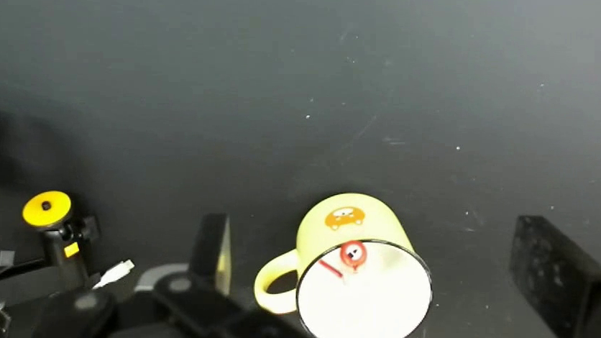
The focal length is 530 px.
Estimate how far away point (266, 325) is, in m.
0.094
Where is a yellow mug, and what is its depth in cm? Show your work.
Pixel: (360, 305)
Edge pixels: (297, 234), (412, 329)
Size in the image = sqrt((412 - 297)**2 + (329 - 234)**2) = 149 px
Physical size ~ 10.9 cm
Depth = focal length * physical size / size in the image = 530 * 10.9 / 149 = 38.8 cm
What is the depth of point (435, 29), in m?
0.375
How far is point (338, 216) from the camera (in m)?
0.392
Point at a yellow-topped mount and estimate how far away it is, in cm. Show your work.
Pixel: (47, 208)
Edge pixels: (23, 217), (71, 201)
Size in the image = sqrt((71 - 23)**2 + (217 - 201)**2) = 51 px
Physical size ~ 3.5 cm
Depth = focal length * physical size / size in the image = 530 * 3.5 / 51 = 36.4 cm
